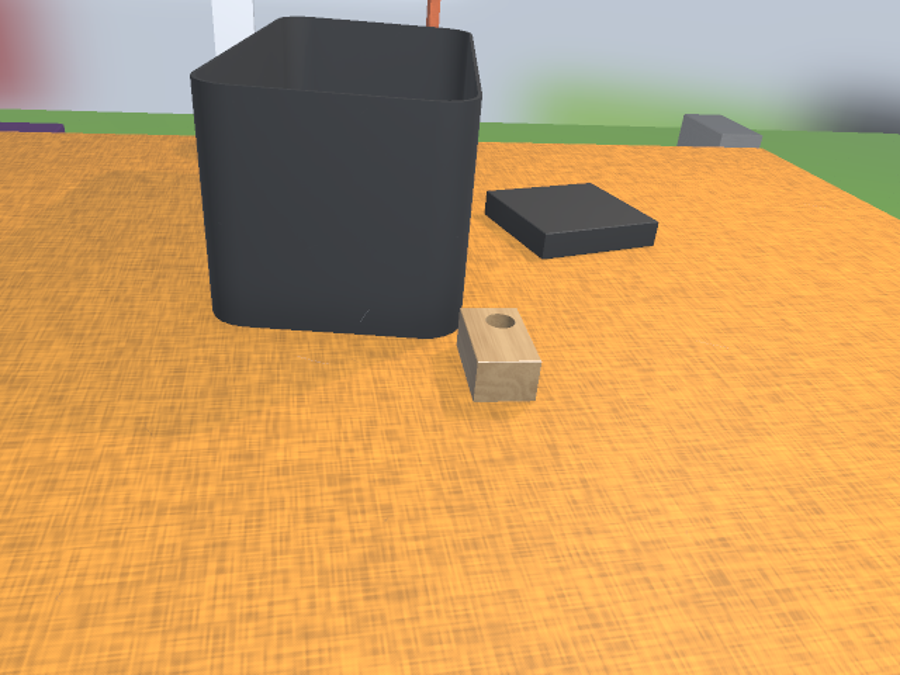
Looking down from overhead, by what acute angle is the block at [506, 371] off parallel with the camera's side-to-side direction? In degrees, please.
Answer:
82 deg
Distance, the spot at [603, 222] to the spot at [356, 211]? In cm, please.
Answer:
32.0cm
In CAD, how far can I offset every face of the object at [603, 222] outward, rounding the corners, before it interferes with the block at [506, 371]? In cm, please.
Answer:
17.4cm
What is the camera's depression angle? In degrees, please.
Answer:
30 deg
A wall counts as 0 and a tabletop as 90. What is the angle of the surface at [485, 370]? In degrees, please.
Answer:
0 deg
